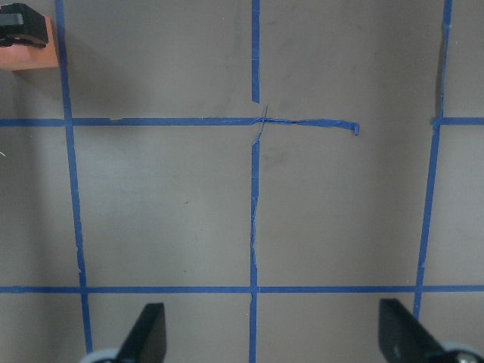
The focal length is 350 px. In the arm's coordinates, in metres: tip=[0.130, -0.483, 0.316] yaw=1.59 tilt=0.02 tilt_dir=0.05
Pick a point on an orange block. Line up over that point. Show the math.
Orange block: at (17, 57)
Going straight down, the gripper lands at: (252, 192)
Offset right in the image ≈ -0.258 m
Offset up in the image ≈ 0.171 m
Image right, in the arm's axes = (cos(yaw), sin(yaw)) = (cos(1.59), sin(1.59)) = (-0.019, 1.000)
Image up, in the arm's axes = (-sin(yaw), cos(yaw)) = (-1.000, -0.019)
Move = offset right × image right + offset up × image up = -0.258 × (-0.019, 1.000) + 0.171 × (-1.000, -0.019) = (-0.166, -0.261) m
Target = tip + move = (0.130, -0.483) + (-0.166, -0.261) = (-0.036, -0.744) m
Length of the move = √((-0.166)² + (-0.261)²) = 0.309 m
Lined up already (within 0.02 m)? 0.309 ≥ 0.02, so no
